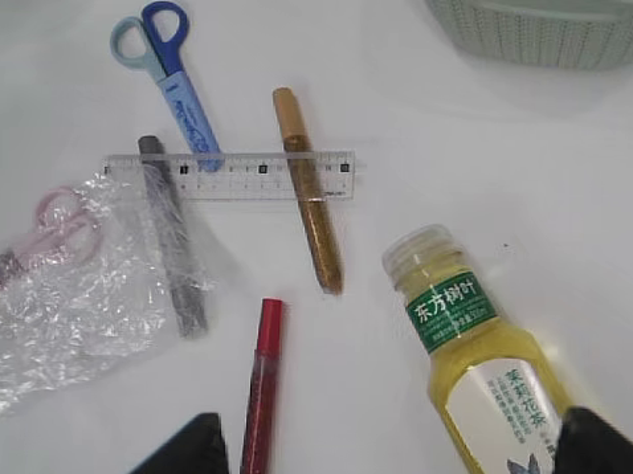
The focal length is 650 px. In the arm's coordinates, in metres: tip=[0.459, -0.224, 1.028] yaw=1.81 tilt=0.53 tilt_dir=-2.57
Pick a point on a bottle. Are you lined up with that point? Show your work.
Bottle: pixel (498, 396)
Going straight down, the gripper lands at: (455, 374)
Error right in the image: about 0.019 m
Error up in the image: about -0.010 m
Image right, in the arm's axes = (cos(yaw), sin(yaw)) = (cos(1.81), sin(1.81)) = (-0.237, 0.972)
Image up, in the arm's axes = (-sin(yaw), cos(yaw)) = (-0.972, -0.237)
Move = error right * image right + error up * image up = 0.019 * (-0.237, 0.972) + (-0.010) * (-0.972, -0.237) = (0.005, 0.021) m
New position = tip + move = (0.459, -0.224) + (0.005, 0.021) = (0.464, -0.203) m
Length of the move = sqrt(0.005^2 + 0.021^2) = 0.022 m
Lined up (within 0.02 m)? 0.022 >= 0.02, so no
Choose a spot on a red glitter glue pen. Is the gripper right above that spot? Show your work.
Red glitter glue pen: pixel (265, 370)
Going straight down, the gripper lands at: (455, 374)
Error right in the image: about -0.112 m
Error up in the image: about 0.000 m
Image right, in the arm's axes = (cos(yaw), sin(yaw)) = (cos(1.81), sin(1.81)) = (-0.237, 0.972)
Image up, in the arm's axes = (-sin(yaw), cos(yaw)) = (-0.972, -0.237)
Move = error right * image right + error up * image up = -0.112 * (-0.237, 0.972) + 0.000 * (-0.972, -0.237) = (0.027, -0.109) m
New position = tip + move = (0.459, -0.224) + (0.027, -0.109) = (0.486, -0.333) m
Length of the move = sqrt(0.027^2 + (-0.109)^2) = 0.112 m
Lined up (within 0.02 m)? 0.112 >= 0.02, so no
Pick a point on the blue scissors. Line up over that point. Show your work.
Blue scissors: pixel (159, 60)
Going straight down, the gripper lands at: (455, 374)
Error right in the image: about -0.194 m
Error up in the image: about 0.198 m
Image right, in the arm's axes = (cos(yaw), sin(yaw)) = (cos(1.81), sin(1.81)) = (-0.237, 0.972)
Image up, in the arm's axes = (-sin(yaw), cos(yaw)) = (-0.972, -0.237)
Move = error right * image right + error up * image up = -0.194 * (-0.237, 0.972) + 0.198 * (-0.972, -0.237) = (-0.146, -0.235) m
New position = tip + move = (0.459, -0.224) + (-0.146, -0.235) = (0.313, -0.459) m
Length of the move = sqrt((-0.146)^2 + (-0.235)^2) = 0.277 m
Lined up already (within 0.02 m)? 0.277 >= 0.02, so no
